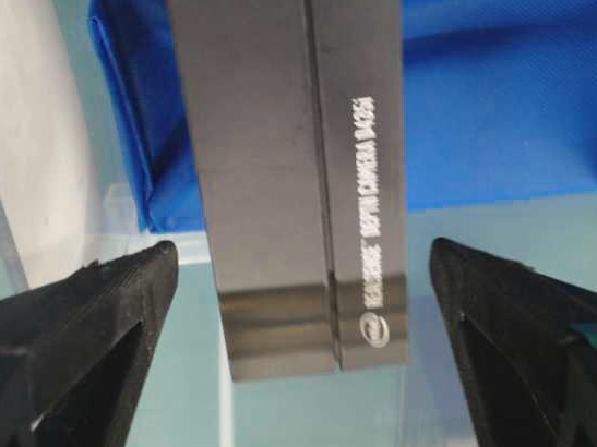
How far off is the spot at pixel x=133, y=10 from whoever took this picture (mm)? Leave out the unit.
234
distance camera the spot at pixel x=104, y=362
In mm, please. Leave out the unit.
138
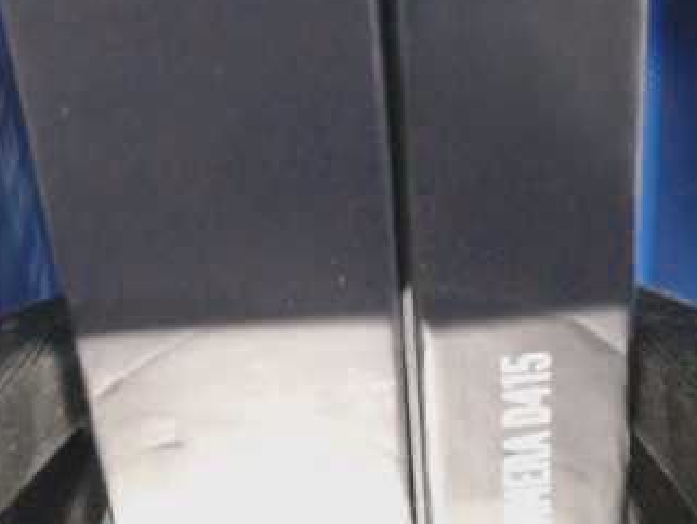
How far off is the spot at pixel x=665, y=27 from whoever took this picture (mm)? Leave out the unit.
216
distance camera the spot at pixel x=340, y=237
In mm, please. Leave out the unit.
123
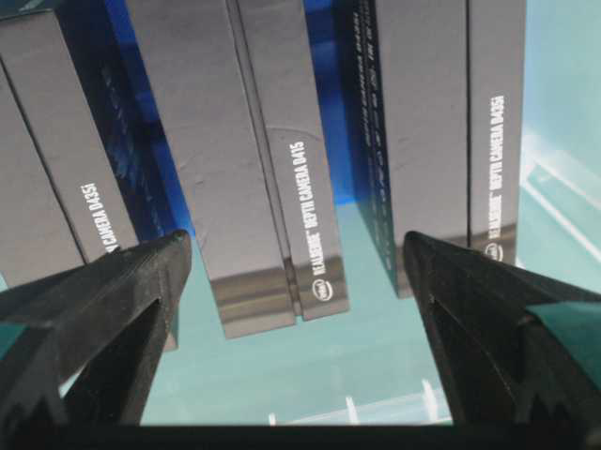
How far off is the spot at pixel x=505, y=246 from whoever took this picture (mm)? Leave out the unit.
253
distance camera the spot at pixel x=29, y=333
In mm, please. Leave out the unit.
93
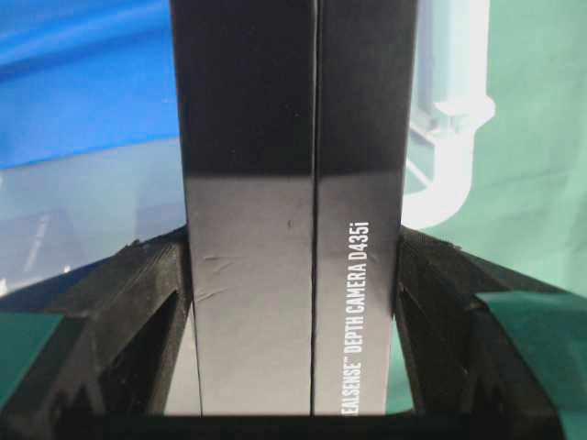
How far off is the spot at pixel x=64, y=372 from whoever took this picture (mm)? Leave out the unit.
90
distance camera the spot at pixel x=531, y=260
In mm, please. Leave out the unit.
556
